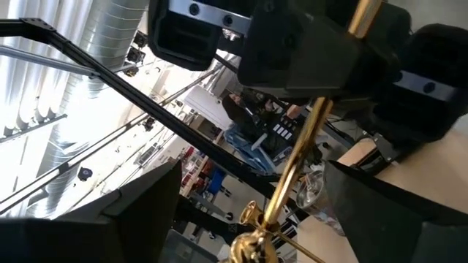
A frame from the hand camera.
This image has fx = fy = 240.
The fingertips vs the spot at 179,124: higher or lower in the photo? In the photo, the fingertips appear lower than the spot at 179,124.
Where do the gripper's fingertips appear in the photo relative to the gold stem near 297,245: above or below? The gripper's fingertips appear above the gold stem near 297,245 in the photo.
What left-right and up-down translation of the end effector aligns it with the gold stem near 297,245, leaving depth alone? Adjust 71 millimetres to the right and 185 millimetres down.
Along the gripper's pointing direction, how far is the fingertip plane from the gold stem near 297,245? It's 130 millimetres.
